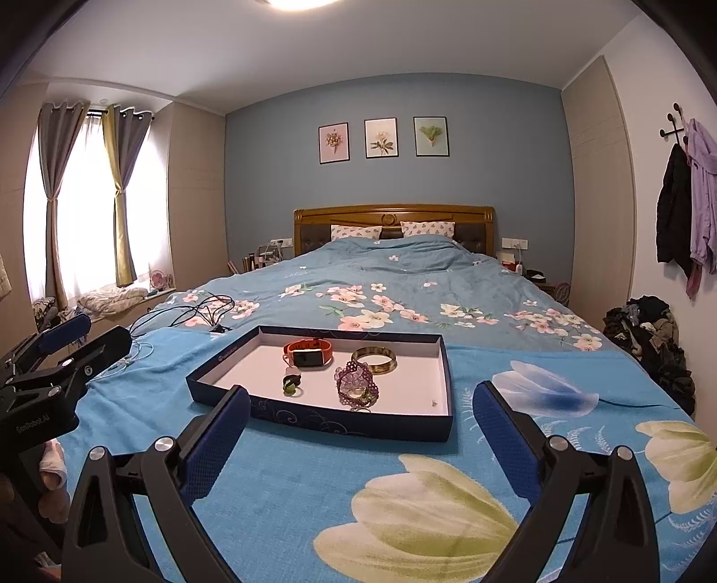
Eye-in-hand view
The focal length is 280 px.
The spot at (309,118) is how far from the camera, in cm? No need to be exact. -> Approx. 220 centimeters
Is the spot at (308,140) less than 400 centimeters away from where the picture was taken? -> Yep
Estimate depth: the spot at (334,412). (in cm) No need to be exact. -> Approx. 24 centimeters
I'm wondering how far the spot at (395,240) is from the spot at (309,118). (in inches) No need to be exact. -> Approx. 62 inches
